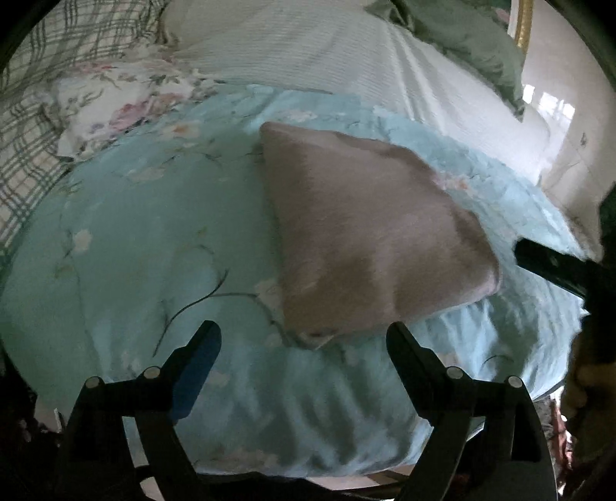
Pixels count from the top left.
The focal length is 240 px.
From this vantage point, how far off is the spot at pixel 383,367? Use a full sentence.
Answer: The spot at pixel 383,367 has a depth from the camera of 15.6 cm.
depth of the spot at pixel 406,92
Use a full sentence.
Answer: The photo places the spot at pixel 406,92 at a depth of 50.5 cm.
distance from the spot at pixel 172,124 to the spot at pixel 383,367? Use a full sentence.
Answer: The real-world distance between the spot at pixel 172,124 and the spot at pixel 383,367 is approximately 51.3 cm.
